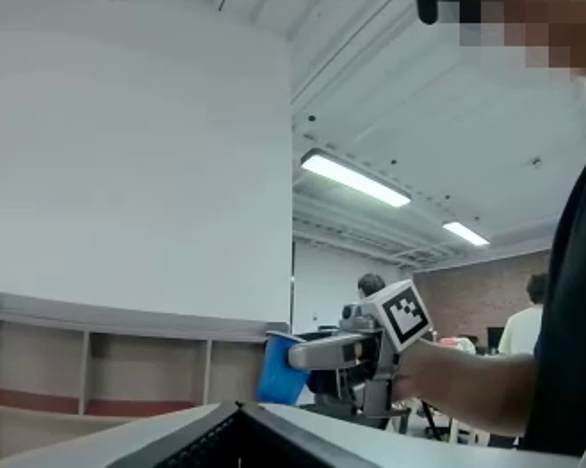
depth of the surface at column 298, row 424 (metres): 0.084
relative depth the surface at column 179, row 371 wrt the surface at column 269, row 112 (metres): -0.534
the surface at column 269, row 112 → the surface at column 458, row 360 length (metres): 1.188
